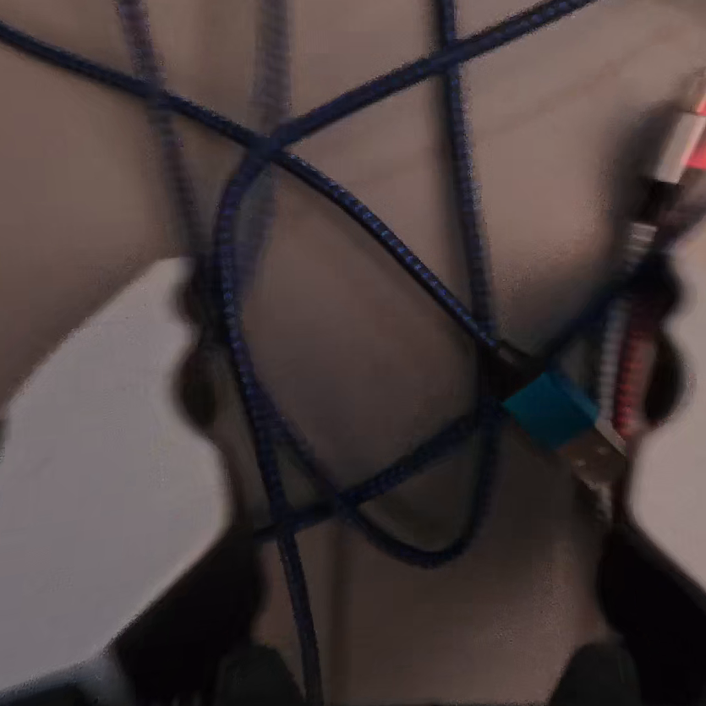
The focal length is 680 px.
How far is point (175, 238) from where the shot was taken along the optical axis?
0.147 metres

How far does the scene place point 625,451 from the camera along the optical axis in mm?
80

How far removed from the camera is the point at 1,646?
6.9cm

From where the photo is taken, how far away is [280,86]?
0.138 meters

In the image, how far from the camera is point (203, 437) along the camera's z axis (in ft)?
0.289

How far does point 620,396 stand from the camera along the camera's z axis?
0.284 feet

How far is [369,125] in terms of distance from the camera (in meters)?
0.138

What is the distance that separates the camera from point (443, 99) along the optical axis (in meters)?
0.135

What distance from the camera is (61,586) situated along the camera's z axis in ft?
0.241
